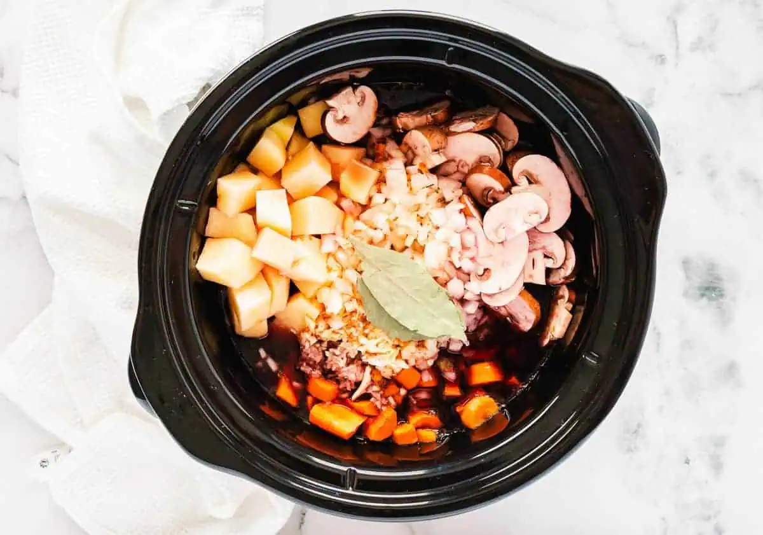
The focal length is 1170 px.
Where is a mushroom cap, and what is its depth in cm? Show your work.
Pixel: (550, 184)
Edge pixels: (528, 155), (565, 222)
Apparent size = √((565 − 528)² + (222 − 155)²) = 77 px
Actual size ≈ 4.3 cm
Depth = focal length × actual size / apparent size = 1170 × 4.3 / 77 = 65.3 cm
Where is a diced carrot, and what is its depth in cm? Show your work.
Pixel: (336, 419)
Edge pixels: (309, 411), (362, 424)
Apparent size = √((362 − 309)² + (424 − 411)²) = 55 px
Actual size ≈ 3.0 cm
Depth = focal length × actual size / apparent size = 1170 × 3.0 / 55 = 63.8 cm
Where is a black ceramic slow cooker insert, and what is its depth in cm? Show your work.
Pixel: (557, 390)
Edge pixels: (145, 401), (653, 134)
Apparent size = √((653 − 145)² + (401 − 134)²) = 574 px
Actual size ≈ 30.6 cm
Depth = focal length × actual size / apparent size = 1170 × 30.6 / 574 = 62.4 cm
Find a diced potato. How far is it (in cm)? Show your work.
Pixel: (227, 262)
Edge pixels: (198, 256), (261, 270)
Apparent size = √((261 − 198)² + (270 − 256)²) = 65 px
Actual size ≈ 3.5 cm
Depth = focal length × actual size / apparent size = 1170 × 3.5 / 65 = 63.0 cm
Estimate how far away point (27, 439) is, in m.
0.734
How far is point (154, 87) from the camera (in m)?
0.670
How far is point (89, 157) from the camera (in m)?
0.689
